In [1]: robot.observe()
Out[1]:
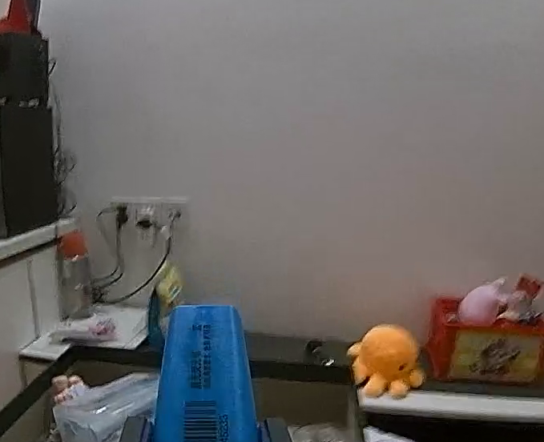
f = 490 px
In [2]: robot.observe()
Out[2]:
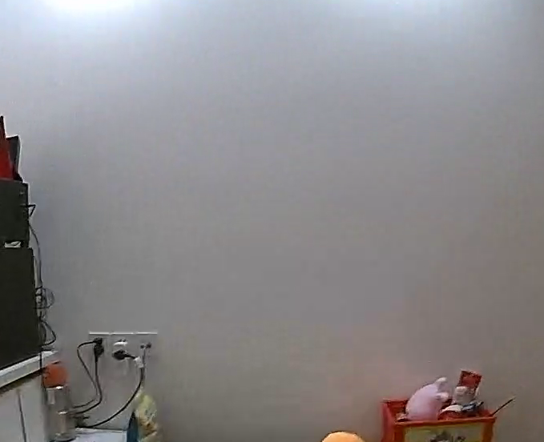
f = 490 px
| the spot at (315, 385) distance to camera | 152 cm. |
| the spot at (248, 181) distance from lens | 158 cm. |
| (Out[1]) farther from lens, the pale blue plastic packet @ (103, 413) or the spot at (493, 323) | The spot at (493, 323). |
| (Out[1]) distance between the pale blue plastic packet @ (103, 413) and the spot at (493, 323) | 113 cm. |
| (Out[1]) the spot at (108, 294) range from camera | 150 cm. |
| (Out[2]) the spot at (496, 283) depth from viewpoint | 152 cm. |
